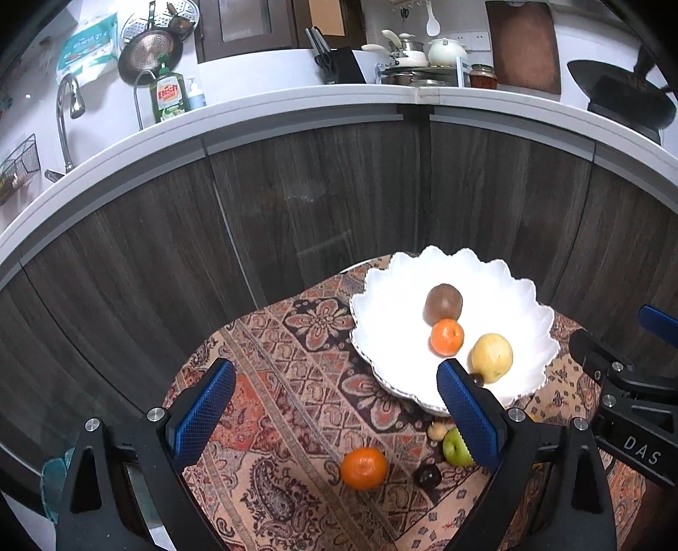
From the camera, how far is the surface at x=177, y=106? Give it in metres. Looks like 0.524m.
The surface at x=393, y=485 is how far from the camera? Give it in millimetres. I'd estimate 206mm.
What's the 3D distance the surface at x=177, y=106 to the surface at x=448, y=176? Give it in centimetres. Around 76.5cm.
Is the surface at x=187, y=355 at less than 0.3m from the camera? No.
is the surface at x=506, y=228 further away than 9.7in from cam Yes.
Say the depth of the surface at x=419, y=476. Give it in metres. The camera is 0.198m from the surface at x=419, y=476.
